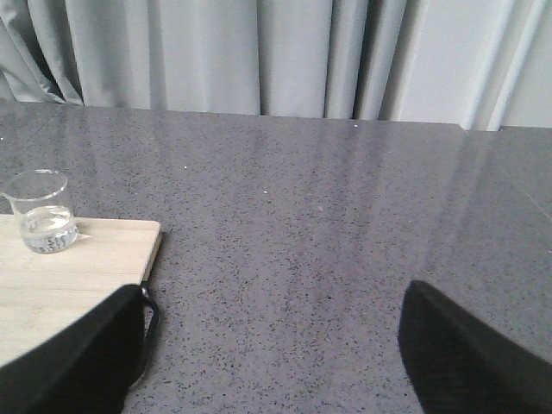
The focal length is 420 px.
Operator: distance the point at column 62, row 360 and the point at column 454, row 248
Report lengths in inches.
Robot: 17.4 in
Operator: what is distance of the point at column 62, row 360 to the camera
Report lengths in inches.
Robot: 3.0 in
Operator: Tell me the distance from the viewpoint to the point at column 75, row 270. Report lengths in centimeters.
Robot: 36.5 cm
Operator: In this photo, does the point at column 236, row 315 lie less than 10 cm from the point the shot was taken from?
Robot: no
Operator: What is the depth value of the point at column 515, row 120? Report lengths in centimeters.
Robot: 75.7 cm
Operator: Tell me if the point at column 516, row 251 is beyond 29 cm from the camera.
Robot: yes
